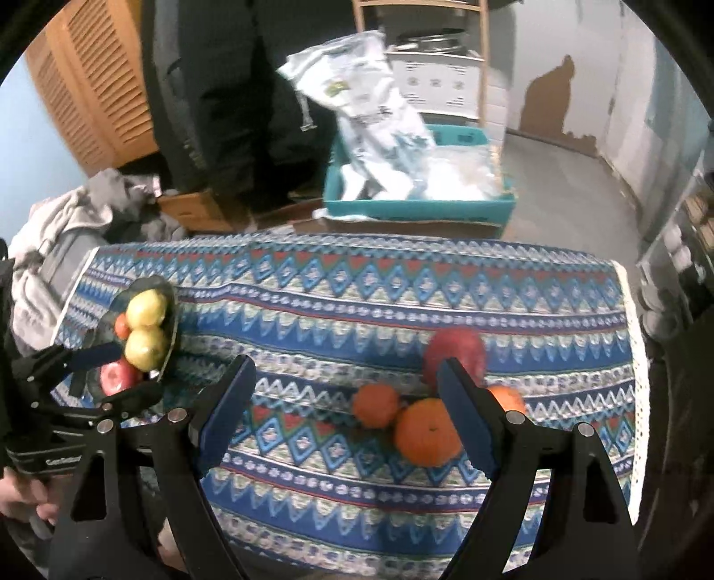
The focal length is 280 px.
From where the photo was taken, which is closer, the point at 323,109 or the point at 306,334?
the point at 306,334

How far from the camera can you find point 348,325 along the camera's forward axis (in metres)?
0.324

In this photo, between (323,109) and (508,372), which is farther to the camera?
(323,109)

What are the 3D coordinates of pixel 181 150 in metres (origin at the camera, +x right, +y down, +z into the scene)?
(-0.410, -0.346, 0.537)

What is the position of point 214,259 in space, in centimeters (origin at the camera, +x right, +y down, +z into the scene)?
(-21.0, -4.7, 40.7)

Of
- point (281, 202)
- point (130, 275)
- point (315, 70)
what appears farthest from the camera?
point (281, 202)

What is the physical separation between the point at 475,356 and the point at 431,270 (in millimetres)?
134

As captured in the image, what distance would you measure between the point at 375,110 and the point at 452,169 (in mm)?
192

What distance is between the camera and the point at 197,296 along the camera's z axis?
15.21 inches

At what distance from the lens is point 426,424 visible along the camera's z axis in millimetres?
209

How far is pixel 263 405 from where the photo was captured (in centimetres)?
27.4

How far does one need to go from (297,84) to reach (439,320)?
434 millimetres

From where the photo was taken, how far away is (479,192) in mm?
434

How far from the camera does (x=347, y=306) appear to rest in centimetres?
33.5

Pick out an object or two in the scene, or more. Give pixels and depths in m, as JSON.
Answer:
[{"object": "red apple", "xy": [455, 346], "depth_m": 0.234}, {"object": "teal crate", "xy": [420, 208], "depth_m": 0.438}, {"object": "oranges", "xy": [426, 431], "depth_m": 0.206}]

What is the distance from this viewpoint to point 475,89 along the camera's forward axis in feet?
1.506

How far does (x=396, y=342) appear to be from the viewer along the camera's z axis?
1.009ft

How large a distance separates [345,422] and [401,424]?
68 mm
